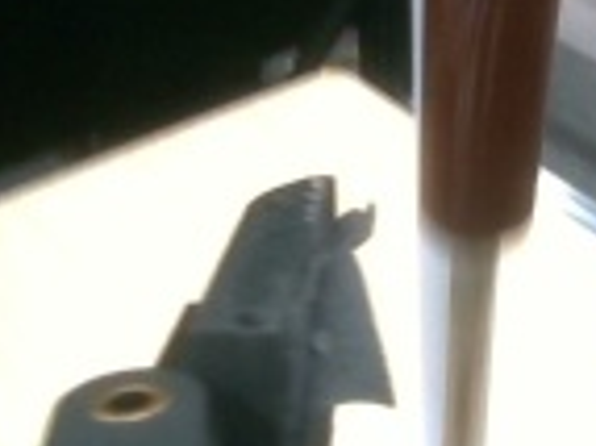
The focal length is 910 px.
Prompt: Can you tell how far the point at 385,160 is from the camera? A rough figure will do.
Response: about 26 inches

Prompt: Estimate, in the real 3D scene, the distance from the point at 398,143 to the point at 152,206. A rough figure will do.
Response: about 7 inches

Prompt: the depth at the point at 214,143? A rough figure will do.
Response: about 27 inches

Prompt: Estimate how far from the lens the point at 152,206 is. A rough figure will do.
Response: about 25 inches

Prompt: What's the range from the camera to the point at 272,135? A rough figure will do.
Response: about 27 inches

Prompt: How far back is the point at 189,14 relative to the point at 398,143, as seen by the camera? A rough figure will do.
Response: about 18 inches

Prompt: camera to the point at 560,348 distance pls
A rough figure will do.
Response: about 20 inches

